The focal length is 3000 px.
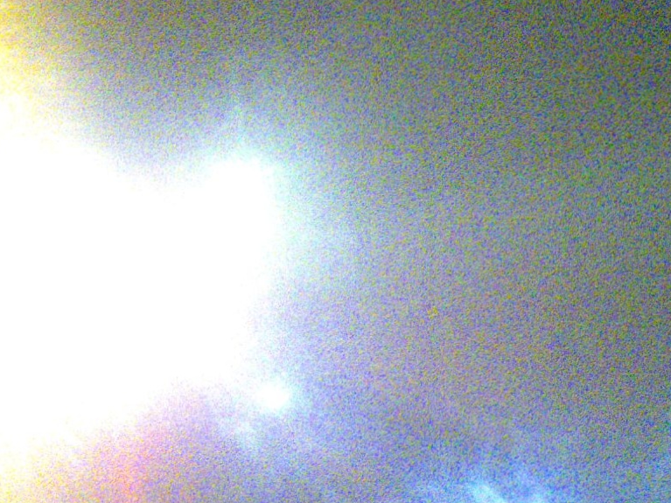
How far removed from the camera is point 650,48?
62.9 feet

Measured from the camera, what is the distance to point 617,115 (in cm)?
2118

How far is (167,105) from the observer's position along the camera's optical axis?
50.8m

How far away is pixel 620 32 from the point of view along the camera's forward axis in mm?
20508

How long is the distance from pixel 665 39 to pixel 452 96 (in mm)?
12050

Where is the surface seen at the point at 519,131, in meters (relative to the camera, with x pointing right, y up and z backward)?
(1.60, 1.04, -26.41)

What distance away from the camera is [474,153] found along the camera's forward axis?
98.7ft

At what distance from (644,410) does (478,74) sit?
8.92 meters

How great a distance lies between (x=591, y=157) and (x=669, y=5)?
4081 mm

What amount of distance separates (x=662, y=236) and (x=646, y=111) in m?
0.84

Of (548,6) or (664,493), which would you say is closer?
(664,493)

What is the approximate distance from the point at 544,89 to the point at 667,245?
19.2 ft

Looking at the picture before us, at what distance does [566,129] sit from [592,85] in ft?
5.59

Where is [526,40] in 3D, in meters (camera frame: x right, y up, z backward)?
(1.57, 1.73, -25.04)

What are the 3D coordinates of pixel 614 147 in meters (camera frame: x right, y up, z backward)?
(1.99, 0.74, -21.62)

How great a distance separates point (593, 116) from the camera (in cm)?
2205

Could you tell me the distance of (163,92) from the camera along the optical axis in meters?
50.8

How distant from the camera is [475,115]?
97.2 feet

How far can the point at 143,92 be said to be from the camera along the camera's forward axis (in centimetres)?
5079
